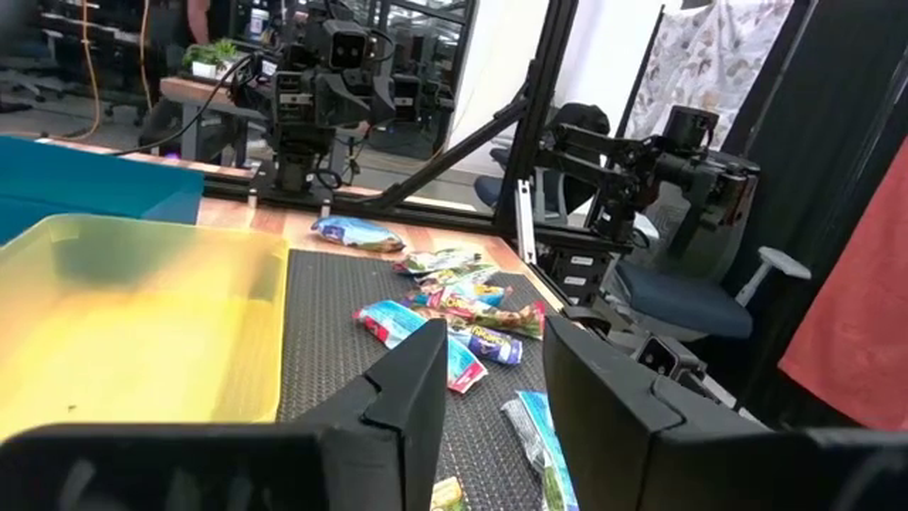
The yellow tray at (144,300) sits 41 cm from the gripper's fingertips.
